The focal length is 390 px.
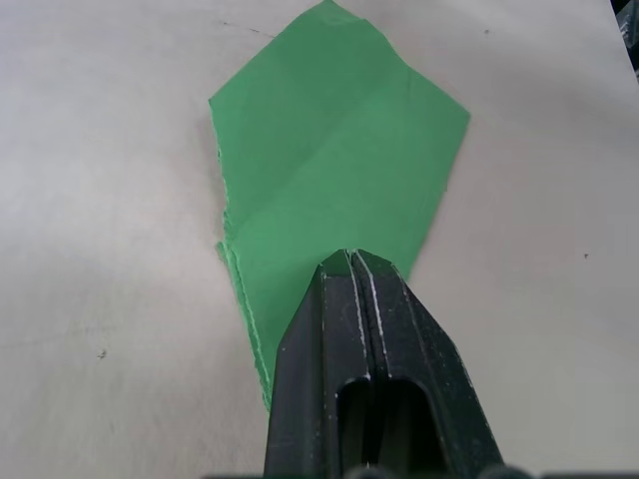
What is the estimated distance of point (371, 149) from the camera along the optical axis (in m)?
0.121

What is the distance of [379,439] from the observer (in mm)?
61

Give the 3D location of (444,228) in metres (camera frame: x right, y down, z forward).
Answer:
(0.038, -0.003, 0.121)

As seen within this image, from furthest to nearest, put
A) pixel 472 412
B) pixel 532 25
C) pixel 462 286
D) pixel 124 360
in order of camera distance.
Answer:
pixel 532 25, pixel 462 286, pixel 124 360, pixel 472 412

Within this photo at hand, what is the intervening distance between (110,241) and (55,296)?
0.055 feet

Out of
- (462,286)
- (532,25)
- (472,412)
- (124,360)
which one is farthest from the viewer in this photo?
(532,25)

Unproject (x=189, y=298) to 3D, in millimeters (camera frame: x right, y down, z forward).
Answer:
(-31, 14, 93)

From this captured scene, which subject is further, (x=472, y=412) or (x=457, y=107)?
(x=457, y=107)

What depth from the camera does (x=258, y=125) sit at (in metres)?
0.115

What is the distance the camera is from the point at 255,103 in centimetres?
11.9

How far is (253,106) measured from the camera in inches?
4.65

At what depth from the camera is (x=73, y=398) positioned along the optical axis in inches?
3.12

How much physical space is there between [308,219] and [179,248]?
0.034 meters

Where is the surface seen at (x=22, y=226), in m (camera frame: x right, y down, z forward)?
(-0.071, -0.003, 0.093)

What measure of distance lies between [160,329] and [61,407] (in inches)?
0.92

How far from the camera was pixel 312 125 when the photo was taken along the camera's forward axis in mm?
118

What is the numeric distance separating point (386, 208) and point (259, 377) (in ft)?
0.192

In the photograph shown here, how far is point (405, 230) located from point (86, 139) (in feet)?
0.309

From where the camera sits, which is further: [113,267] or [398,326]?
[113,267]

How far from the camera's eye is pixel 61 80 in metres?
0.117

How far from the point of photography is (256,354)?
0.090 metres

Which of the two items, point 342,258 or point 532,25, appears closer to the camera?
point 342,258
